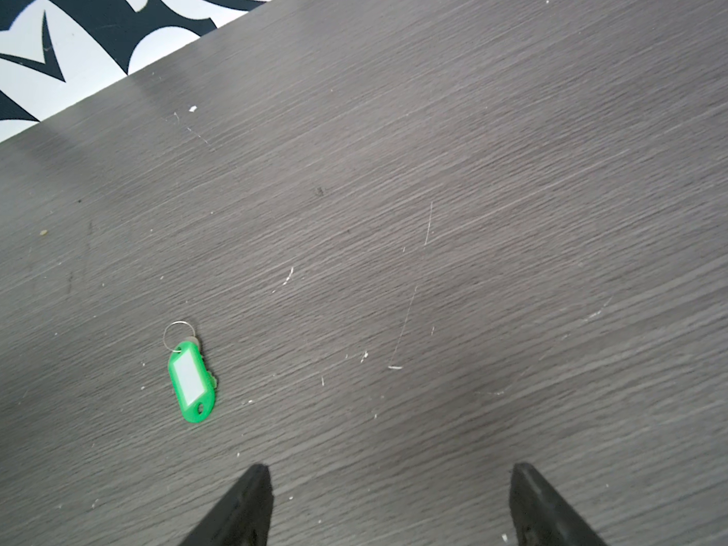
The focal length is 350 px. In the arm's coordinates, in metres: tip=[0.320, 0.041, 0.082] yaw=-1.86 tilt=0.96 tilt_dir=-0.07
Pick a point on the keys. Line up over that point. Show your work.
Keys: pixel (192, 380)
Going straight down, the gripper lands at: (436, 473)
Gap right in the image ≈ -0.140 m
Gap up in the image ≈ 0.046 m
Image right, in the arm's axes = (cos(yaw), sin(yaw)) = (cos(-1.86), sin(-1.86)) = (-0.285, -0.958)
Image up, in the arm's axes = (-sin(yaw), cos(yaw)) = (0.958, -0.285)
Move = gap right × image right + gap up × image up = -0.140 × (-0.285, -0.958) + 0.046 × (0.958, -0.285) = (0.084, 0.121) m
New position = tip + move = (0.320, 0.041) + (0.084, 0.121) = (0.404, 0.162) m
Length of the move = √(0.084² + 0.121²) = 0.147 m
Lined up before moving (within 0.02 m)? 0.147 ≥ 0.02, so no
